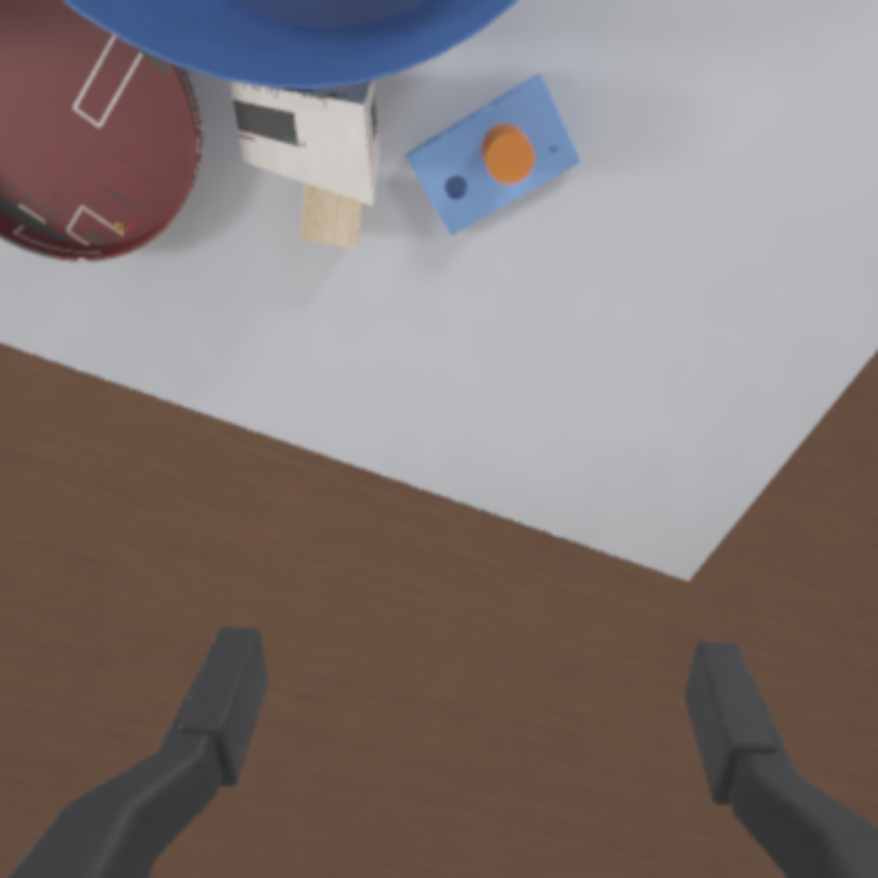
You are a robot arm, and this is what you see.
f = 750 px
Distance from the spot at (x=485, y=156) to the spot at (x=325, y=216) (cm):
9.1
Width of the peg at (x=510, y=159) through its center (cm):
2.5
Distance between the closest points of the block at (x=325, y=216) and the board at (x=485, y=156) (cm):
2.7
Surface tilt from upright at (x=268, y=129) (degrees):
36
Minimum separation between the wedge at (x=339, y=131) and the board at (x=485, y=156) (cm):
1.5
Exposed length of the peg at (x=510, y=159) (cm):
2.9
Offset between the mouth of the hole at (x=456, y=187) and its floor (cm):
1.1
